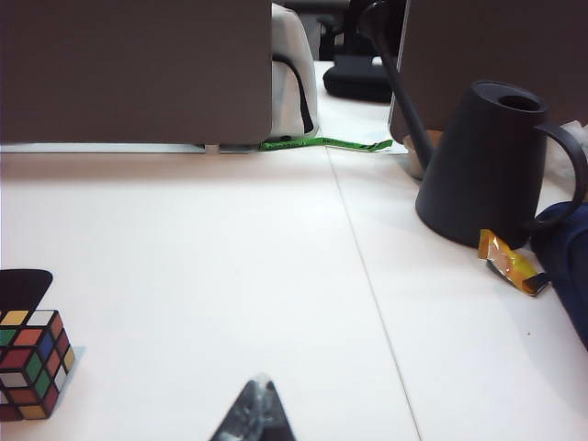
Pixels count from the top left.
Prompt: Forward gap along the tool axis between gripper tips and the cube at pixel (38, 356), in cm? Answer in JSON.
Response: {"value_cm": 13.9}

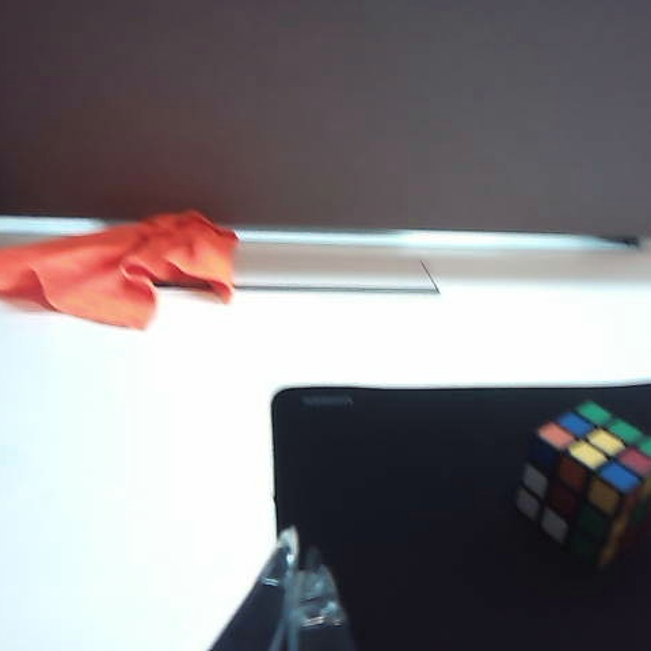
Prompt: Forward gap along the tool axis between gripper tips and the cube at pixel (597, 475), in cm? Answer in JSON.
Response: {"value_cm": 18.0}

